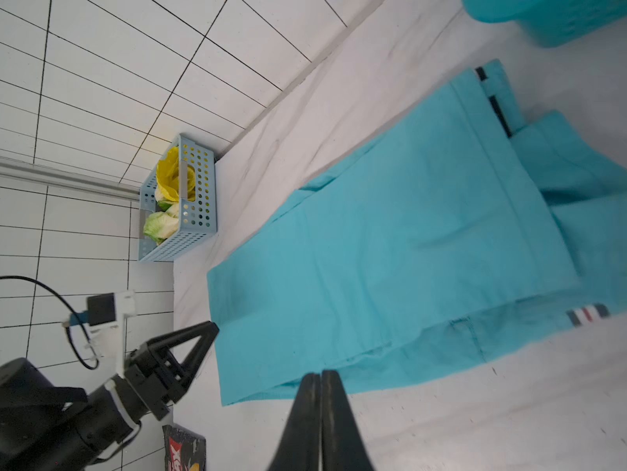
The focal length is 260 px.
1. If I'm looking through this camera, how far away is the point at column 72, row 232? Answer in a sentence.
Along the camera's viewing axis, the point at column 72, row 232 is 64.8 centimeters out.
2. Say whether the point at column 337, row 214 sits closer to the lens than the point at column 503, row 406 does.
No
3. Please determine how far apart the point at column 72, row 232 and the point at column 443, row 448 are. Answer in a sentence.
The distance from the point at column 72, row 232 to the point at column 443, row 448 is 82.6 centimeters.
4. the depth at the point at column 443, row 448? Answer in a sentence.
The depth of the point at column 443, row 448 is 24.2 centimeters.
